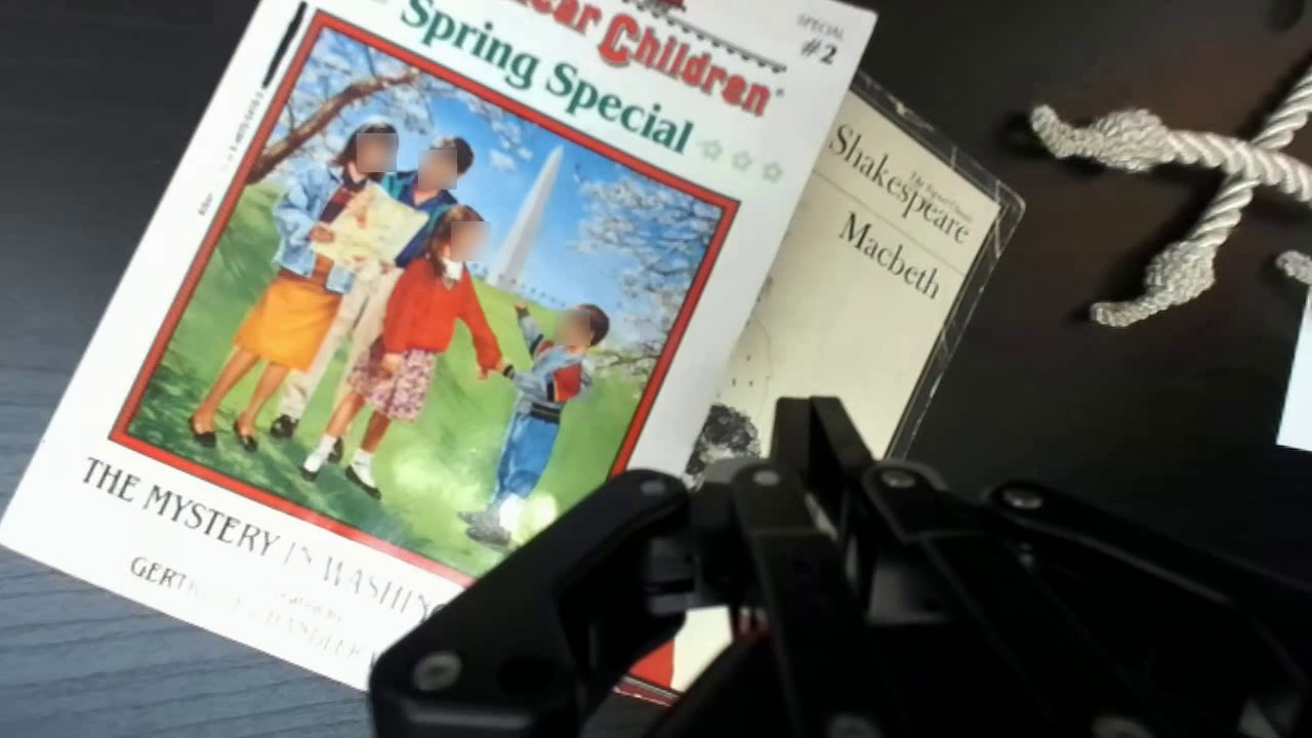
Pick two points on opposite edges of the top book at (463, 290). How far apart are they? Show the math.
True size ≈ 13.8 cm
Endpoints: (180, 165), (712, 400)
Size in the image = √((712 - 180)² + (400 - 165)²) = 582 px
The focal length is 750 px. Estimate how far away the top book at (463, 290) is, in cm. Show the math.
Depth = focal length × true size / size in the image = 750 × 13.8 / 582 = 17.8 cm
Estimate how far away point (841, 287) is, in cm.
21.5
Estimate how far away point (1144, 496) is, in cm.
31.4
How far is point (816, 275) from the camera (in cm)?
21.2
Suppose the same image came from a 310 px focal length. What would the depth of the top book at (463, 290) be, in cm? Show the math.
Depth = focal length × true size / size in the image = 310 × 13.8 / 582 = 7.4 cm
